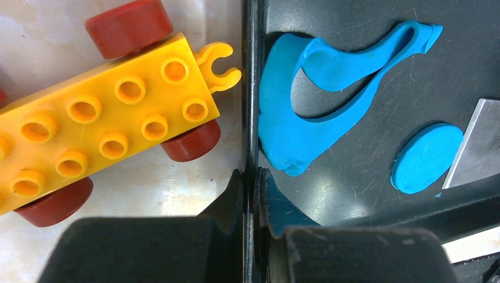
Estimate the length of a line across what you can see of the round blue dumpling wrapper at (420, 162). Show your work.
Physical span ≈ 6.4 cm
Edges: (396, 188), (455, 126)
Span in the image = √((455 - 396)² + (188 - 126)²) = 86 px
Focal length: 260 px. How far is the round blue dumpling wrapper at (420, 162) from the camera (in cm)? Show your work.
Depth = focal length × physical span / span in the image = 260 × 6.4 / 86 = 19.3 cm
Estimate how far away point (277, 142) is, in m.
0.142
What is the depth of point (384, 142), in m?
0.181
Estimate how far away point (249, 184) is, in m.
0.132
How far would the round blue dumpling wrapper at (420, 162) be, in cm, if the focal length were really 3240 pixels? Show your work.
Depth = focal length × physical span / span in the image = 3240 × 6.4 / 86 = 241.1 cm
